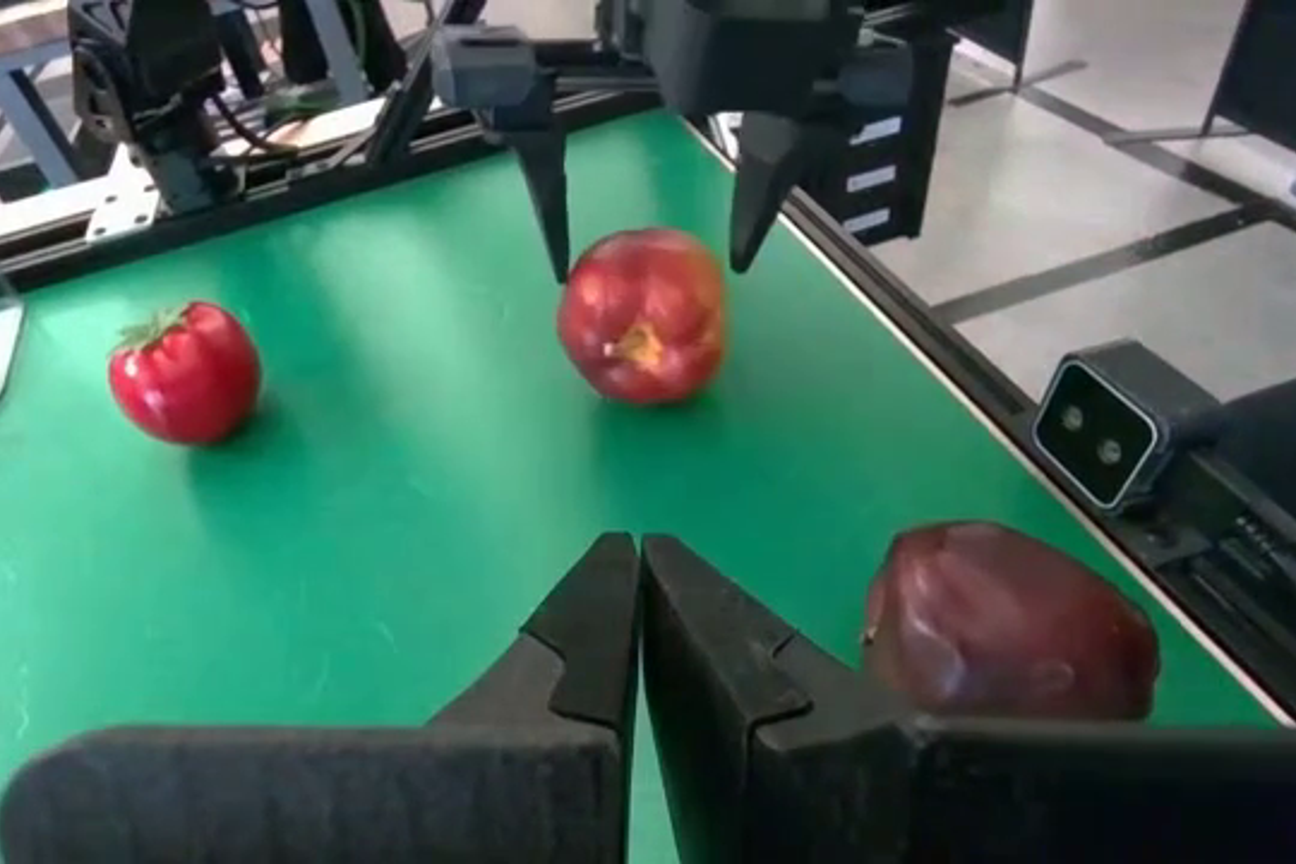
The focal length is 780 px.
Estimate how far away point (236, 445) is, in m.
0.396
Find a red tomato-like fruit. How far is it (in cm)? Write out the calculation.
Position in the image: (186, 370)
Edges: (122, 408), (256, 348)
Size in the image = √((256 - 122)² + (408 - 348)²) = 147 px
Real size ≈ 6.7 cm
Distance = focal length × real size / size in the image = 780 × 6.7 / 147 = 35.6 cm
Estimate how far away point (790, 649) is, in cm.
7.1
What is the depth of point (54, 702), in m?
0.305
